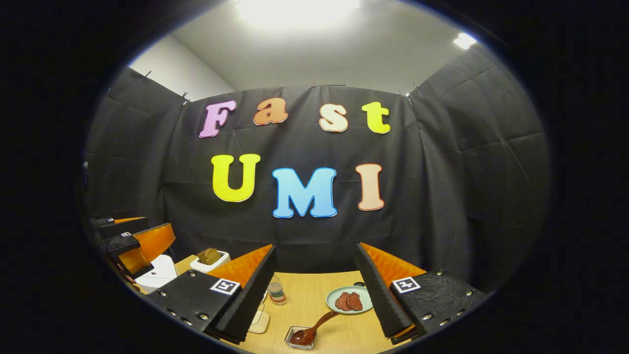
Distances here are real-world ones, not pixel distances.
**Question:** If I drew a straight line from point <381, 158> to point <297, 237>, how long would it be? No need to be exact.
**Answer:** 75 cm.

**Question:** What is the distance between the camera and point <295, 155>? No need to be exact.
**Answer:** 94 cm.

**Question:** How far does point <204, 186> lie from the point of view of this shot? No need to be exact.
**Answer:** 84 cm.

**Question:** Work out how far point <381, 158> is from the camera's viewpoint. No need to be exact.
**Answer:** 95 cm.

